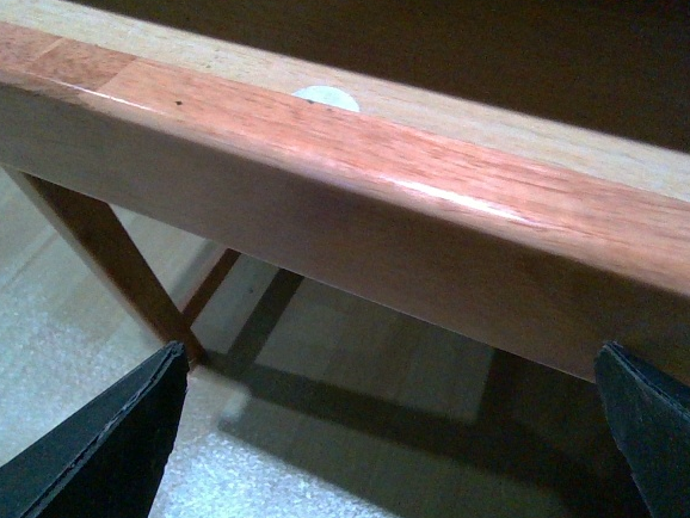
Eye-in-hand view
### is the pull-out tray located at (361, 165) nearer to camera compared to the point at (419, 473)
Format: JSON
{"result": true}

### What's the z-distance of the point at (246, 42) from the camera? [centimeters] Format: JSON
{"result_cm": 15.9}

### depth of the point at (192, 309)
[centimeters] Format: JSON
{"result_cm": 75.0}

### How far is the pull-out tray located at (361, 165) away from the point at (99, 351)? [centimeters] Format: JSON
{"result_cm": 86.9}

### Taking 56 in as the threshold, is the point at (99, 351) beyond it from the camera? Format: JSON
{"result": false}

